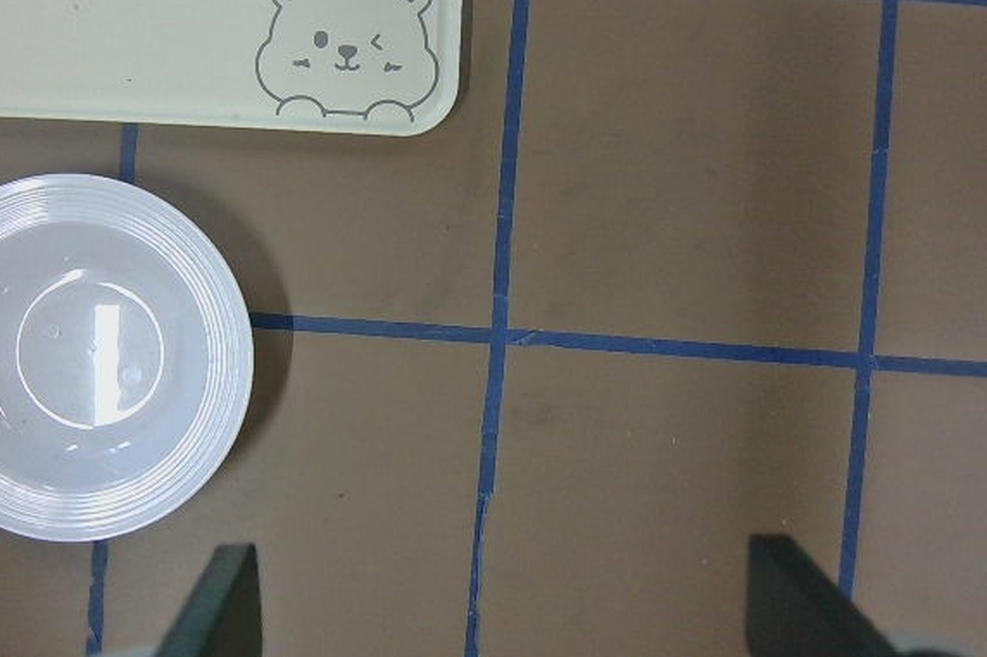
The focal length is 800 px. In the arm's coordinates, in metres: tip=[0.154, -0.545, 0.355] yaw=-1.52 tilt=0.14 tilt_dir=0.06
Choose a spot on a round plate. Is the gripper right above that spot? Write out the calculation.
Round plate: pixel (68, 338)
Spot straight below the gripper: (461, 383)
Offset right in the picture: about -0.252 m
Offset up in the picture: about 0.034 m
Picture right, in the arm's axes = (cos(yaw), sin(yaw)) = (cos(-1.52), sin(-1.52)) = (0.051, -0.999)
Picture up, in the arm's axes = (-sin(yaw), cos(yaw)) = (0.999, 0.051)
Move = offset right * picture right + offset up * picture up = -0.252 * (0.051, -0.999) + 0.034 * (0.999, 0.051) = (0.021, 0.253) m
New position = tip + move = (0.154, -0.545) + (0.021, 0.253) = (0.175, -0.292) m
Distance to move = sqrt(0.021^2 + 0.253^2) = 0.254 m
Lined up (within 0.02 m)? 0.254 >= 0.02, so no
